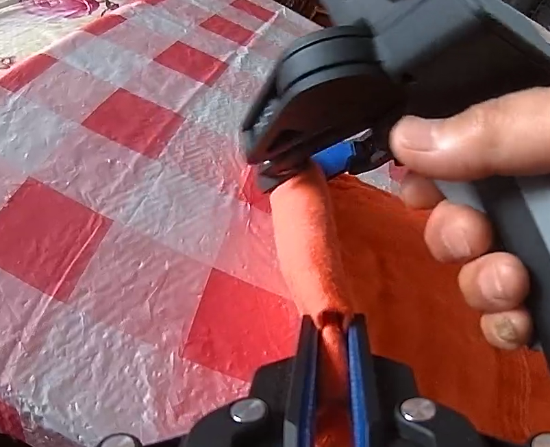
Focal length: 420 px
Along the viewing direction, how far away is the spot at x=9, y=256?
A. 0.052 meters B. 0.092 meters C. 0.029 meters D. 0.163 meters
D. 0.163 meters

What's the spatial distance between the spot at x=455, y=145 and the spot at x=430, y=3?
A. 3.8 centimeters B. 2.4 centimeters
A. 3.8 centimeters

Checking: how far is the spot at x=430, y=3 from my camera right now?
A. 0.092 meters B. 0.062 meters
A. 0.092 meters

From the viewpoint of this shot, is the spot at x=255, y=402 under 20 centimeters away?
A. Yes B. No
A. Yes

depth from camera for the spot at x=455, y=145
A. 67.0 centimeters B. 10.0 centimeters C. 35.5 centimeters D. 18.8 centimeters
B. 10.0 centimeters

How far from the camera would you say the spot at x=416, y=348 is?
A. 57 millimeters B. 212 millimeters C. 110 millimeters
B. 212 millimeters

